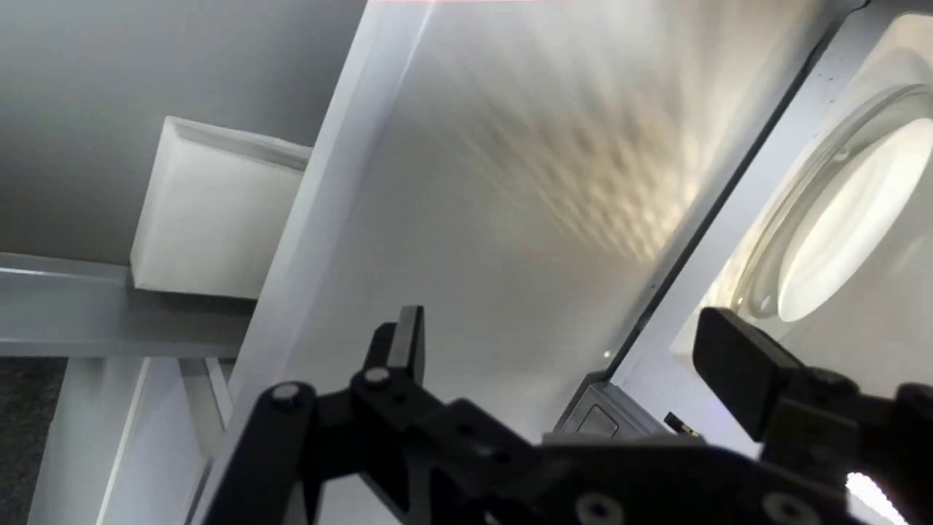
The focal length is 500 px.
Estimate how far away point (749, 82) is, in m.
0.351
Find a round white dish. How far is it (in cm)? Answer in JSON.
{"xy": [852, 219], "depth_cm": 46.2}
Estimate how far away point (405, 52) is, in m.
0.210
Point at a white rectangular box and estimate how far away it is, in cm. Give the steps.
Position in the image: (211, 211)
Opposite edges: (197, 294), (239, 131)
Size in the image = √((239 - 197)² + (294 - 131)²) = 168 px
Actual size ≈ 12.3 cm
Distance = focal length × actual size / size in the image = 500 × 12.3 / 168 = 36.6 cm
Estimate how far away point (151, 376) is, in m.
0.462
